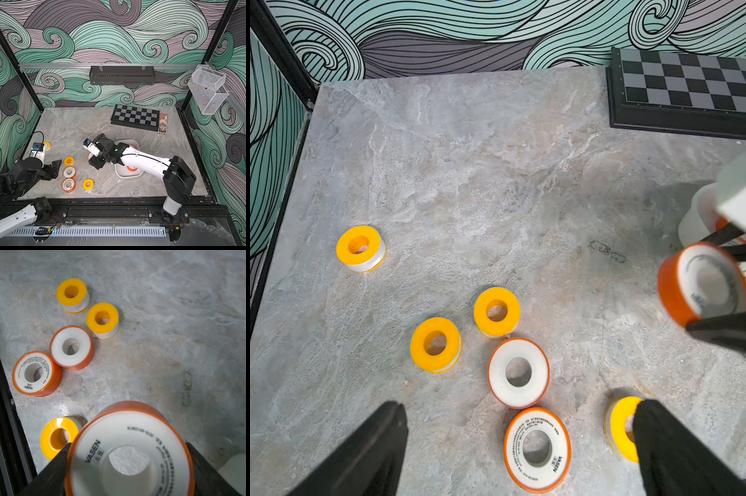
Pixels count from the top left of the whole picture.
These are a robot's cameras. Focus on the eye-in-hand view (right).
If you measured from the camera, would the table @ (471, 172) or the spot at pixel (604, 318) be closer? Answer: the spot at pixel (604, 318)
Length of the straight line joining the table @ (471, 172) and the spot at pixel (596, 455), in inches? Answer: 16.5 inches
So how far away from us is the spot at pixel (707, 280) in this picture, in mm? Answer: 225 millimeters
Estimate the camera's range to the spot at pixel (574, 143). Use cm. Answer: 50.9 centimeters
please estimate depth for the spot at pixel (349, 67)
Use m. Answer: 0.609 meters
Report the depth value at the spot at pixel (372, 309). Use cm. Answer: 39.2 centimeters
